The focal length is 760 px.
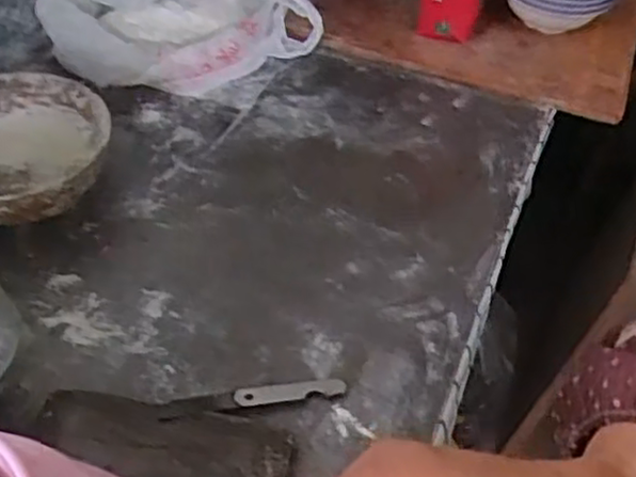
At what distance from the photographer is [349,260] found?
722 mm

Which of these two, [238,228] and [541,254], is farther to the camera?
[541,254]

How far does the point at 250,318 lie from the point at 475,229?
25.5 centimetres

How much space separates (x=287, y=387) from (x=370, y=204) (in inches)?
9.59

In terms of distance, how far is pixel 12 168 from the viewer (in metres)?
0.756

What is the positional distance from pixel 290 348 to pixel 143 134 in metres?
0.327

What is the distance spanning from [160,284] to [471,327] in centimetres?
27.6

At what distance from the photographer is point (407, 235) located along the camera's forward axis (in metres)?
0.748

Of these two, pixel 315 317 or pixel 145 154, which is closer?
pixel 315 317

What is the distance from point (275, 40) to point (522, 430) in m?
0.790

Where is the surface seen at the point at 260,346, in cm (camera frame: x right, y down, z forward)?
(-4.8, 9.1, 64.4)

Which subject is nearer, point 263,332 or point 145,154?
point 263,332

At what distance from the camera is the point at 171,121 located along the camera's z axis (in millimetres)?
853

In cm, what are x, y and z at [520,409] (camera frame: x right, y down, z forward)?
(34.5, 29.2, 131.4)

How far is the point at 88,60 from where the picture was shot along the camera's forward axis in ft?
2.886

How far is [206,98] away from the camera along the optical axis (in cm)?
89.4

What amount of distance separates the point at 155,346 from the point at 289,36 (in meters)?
0.494

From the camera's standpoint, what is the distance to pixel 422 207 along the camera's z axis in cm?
78.5

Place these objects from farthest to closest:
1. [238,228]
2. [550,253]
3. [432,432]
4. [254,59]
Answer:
1. [550,253]
2. [254,59]
3. [238,228]
4. [432,432]

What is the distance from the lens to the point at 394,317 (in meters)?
0.675

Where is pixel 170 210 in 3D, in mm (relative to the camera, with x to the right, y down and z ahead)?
(-146, -27, 751)

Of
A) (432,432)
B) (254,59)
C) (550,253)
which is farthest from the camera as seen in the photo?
(550,253)

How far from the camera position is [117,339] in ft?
2.080
